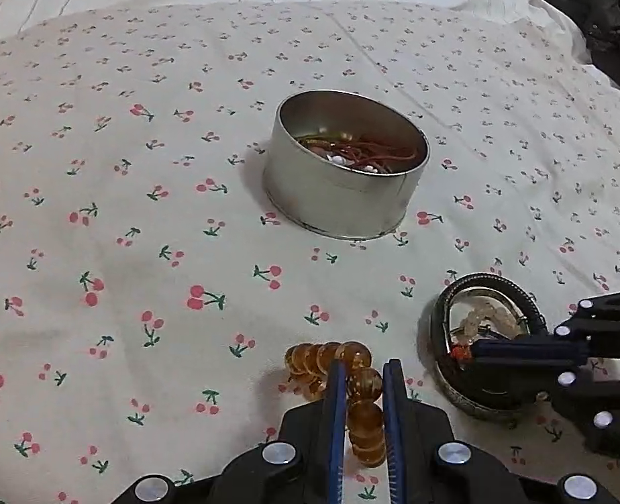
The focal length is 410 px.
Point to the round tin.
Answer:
(346, 166)

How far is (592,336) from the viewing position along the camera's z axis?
17.2 cm

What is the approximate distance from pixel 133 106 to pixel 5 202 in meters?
0.117

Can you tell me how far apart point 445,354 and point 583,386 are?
0.074m

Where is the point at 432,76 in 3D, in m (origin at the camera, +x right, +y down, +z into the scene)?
(0.135, -0.202, 0.429)

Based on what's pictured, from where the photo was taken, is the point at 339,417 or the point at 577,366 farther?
the point at 577,366

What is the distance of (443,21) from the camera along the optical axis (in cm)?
53.8

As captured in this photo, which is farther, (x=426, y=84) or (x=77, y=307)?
(x=426, y=84)

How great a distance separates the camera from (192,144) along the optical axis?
10.51 inches

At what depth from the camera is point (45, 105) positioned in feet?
0.825

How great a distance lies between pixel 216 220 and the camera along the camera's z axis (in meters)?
0.230

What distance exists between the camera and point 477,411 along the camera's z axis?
0.618 feet

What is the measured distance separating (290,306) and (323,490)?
0.452ft

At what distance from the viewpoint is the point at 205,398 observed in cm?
17.1

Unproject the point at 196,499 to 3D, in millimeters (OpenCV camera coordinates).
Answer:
(-25, 50, 72)

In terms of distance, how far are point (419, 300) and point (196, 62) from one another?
27.9cm

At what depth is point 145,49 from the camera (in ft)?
1.095

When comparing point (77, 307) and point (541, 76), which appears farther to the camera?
point (541, 76)
